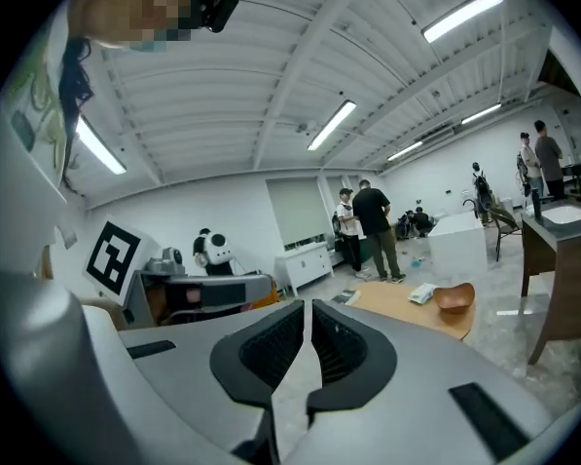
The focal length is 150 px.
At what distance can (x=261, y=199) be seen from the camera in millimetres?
3154

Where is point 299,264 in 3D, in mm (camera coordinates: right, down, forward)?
(161, 608, 2736)

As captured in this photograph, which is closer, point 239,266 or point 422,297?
point 422,297

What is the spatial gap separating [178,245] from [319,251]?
2.724 m

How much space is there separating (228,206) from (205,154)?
1.064 meters

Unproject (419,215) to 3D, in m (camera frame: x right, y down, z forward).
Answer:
(3.548, -0.449, 3.161)

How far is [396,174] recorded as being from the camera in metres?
4.209

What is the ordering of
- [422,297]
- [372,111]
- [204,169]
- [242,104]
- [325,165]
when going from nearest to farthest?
1. [422,297]
2. [242,104]
3. [372,111]
4. [204,169]
5. [325,165]

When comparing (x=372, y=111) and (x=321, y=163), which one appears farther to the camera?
(x=321, y=163)

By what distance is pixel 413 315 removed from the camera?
1.930 feet

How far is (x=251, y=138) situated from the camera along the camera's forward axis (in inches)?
90.02

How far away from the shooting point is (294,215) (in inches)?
137.65

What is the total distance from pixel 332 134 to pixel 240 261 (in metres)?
3.184

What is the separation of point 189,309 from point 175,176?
333.2cm

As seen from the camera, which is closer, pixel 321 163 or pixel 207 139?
pixel 207 139

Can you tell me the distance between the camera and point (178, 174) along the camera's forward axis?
2426 mm

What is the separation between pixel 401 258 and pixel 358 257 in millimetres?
979

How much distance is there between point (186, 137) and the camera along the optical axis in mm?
1776

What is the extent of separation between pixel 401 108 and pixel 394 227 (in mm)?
3296

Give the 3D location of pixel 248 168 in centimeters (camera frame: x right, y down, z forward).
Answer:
(-91.2, -136.6, 296.9)

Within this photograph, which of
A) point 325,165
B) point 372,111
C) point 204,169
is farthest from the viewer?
point 325,165

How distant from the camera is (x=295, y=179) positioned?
3660 mm

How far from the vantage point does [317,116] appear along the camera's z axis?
203.7 cm
